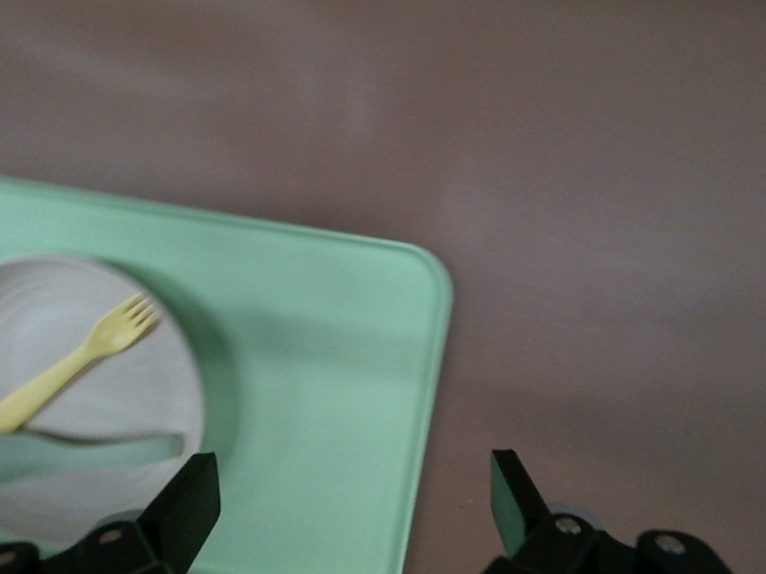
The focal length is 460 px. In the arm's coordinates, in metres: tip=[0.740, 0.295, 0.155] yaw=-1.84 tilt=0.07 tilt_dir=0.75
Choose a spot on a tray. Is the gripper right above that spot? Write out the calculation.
Tray: at (315, 328)
Where the gripper would land: (380, 358)
Error right in the image: about -0.044 m
Error up in the image: about 0.021 m
Image right, in the arm's axes = (cos(yaw), sin(yaw)) = (cos(-1.84), sin(-1.84)) = (-0.266, -0.964)
Image up, in the arm's axes = (-sin(yaw), cos(yaw)) = (0.964, -0.266)
Move = error right * image right + error up * image up = -0.044 * (-0.266, -0.964) + 0.021 * (0.964, -0.266) = (0.032, 0.037) m
New position = tip + move = (0.740, 0.295) + (0.032, 0.037) = (0.772, 0.332) m
Distance to move = sqrt(0.032^2 + 0.037^2) = 0.049 m
Lined up (within 0.02 m)? 0.049 >= 0.02, so no
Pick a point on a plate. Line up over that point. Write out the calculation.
Plate: at (141, 391)
Where the gripper would land: (380, 358)
Error right in the image: about -0.166 m
Error up in the image: about -0.023 m
Image right, in the arm's axes = (cos(yaw), sin(yaw)) = (cos(-1.84), sin(-1.84)) = (-0.266, -0.964)
Image up, in the arm's axes = (-sin(yaw), cos(yaw)) = (0.964, -0.266)
Move = error right * image right + error up * image up = -0.166 * (-0.266, -0.964) + (-0.023) * (0.964, -0.266) = (0.022, 0.166) m
New position = tip + move = (0.740, 0.295) + (0.022, 0.166) = (0.762, 0.461) m
Distance to move = sqrt(0.022^2 + 0.166^2) = 0.167 m
Lined up to begin with (within 0.02 m)? 0.167 >= 0.02, so no
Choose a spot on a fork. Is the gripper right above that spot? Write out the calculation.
Fork: at (128, 322)
Where the gripper would land: (380, 358)
Error right in the image: about -0.167 m
Error up in the image: about 0.027 m
Image right, in the arm's axes = (cos(yaw), sin(yaw)) = (cos(-1.84), sin(-1.84)) = (-0.266, -0.964)
Image up, in the arm's axes = (-sin(yaw), cos(yaw)) = (0.964, -0.266)
Move = error right * image right + error up * image up = -0.167 * (-0.266, -0.964) + 0.027 * (0.964, -0.266) = (0.070, 0.154) m
New position = tip + move = (0.740, 0.295) + (0.070, 0.154) = (0.810, 0.449) m
Distance to move = sqrt(0.070^2 + 0.154^2) = 0.169 m
Lined up (within 0.02 m)? 0.169 >= 0.02, so no
